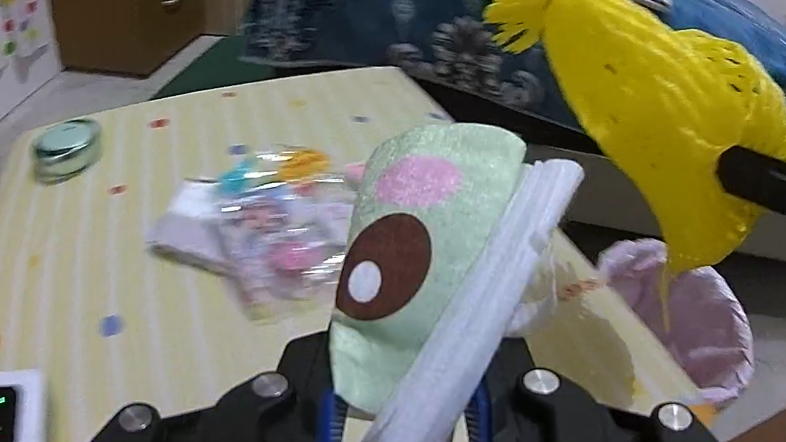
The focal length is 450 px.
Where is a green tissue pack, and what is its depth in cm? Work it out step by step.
Pixel: (420, 256)
Edges: (342, 267), (535, 320)
Apparent span = √((535 − 342)² + (320 − 267)²) = 200 px
Physical span ≈ 4.6 cm
Distance from the camera = focal length × physical span / apparent span = 450 × 4.6 / 200 = 10.3 cm
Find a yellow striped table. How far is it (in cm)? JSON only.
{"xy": [102, 285], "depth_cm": 23.7}
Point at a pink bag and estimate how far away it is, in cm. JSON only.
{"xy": [709, 314], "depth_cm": 53.6}
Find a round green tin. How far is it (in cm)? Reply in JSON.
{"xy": [66, 148], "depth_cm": 29.7}
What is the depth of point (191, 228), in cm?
27.2
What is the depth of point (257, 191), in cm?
29.2
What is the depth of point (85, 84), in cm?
119.0
